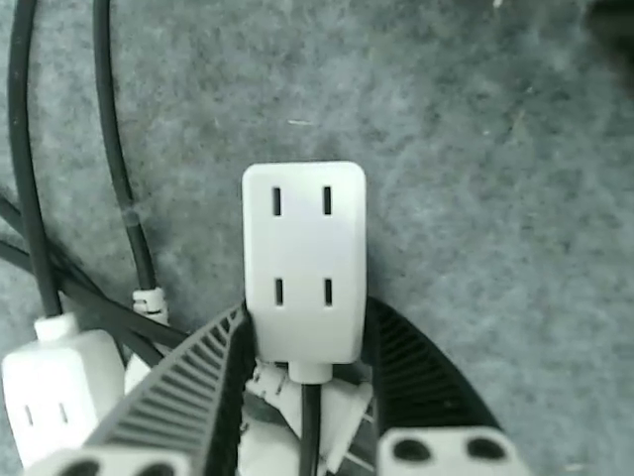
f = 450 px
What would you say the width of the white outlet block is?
Roughly 1.2 inches.
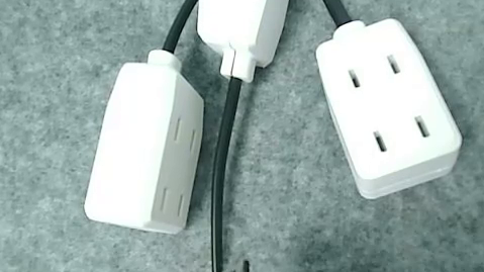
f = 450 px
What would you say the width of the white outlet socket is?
Roughly 1.2 inches.
